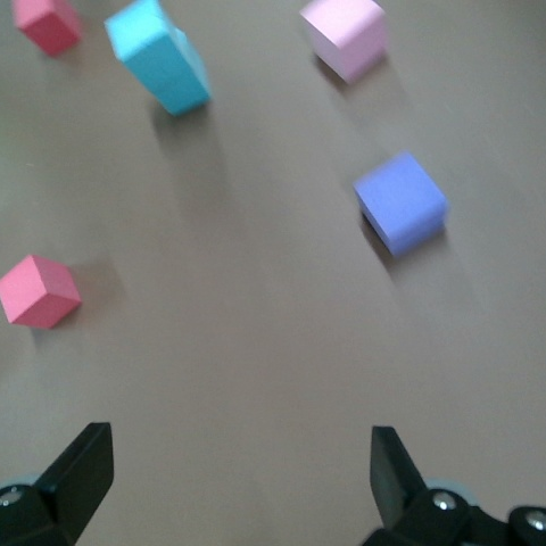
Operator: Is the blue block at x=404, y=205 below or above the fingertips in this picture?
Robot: Above
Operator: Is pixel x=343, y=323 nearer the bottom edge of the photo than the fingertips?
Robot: No
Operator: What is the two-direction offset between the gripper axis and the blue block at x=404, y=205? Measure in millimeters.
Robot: Right 129 millimeters, up 95 millimeters
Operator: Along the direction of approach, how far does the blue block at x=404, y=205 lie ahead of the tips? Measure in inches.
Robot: 9.5 inches
